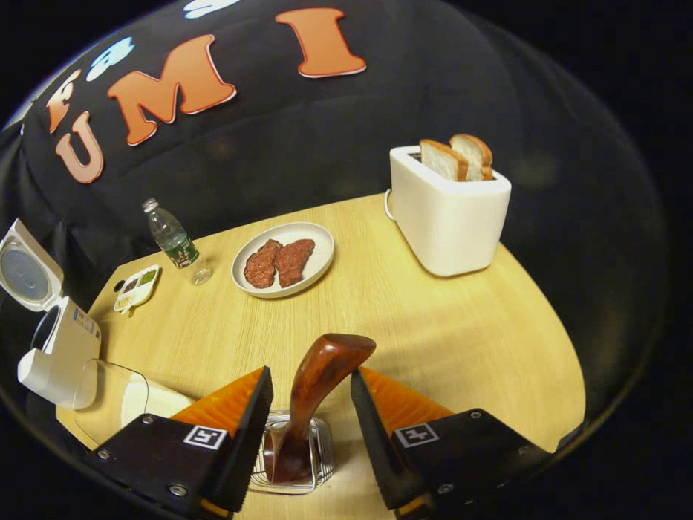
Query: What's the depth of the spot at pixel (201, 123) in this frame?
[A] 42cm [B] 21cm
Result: A
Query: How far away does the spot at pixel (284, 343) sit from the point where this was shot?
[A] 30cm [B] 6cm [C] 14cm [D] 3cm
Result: A
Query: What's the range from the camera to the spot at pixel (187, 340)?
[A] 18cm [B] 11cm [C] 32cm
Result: C
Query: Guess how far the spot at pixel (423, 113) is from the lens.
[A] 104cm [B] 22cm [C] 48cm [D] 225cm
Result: C
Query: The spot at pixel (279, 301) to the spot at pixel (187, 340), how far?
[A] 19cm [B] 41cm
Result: A
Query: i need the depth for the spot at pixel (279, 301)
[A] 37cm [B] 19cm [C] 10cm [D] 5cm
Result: A
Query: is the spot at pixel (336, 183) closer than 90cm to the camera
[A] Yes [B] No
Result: A
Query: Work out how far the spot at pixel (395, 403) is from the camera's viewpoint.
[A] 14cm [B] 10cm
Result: B
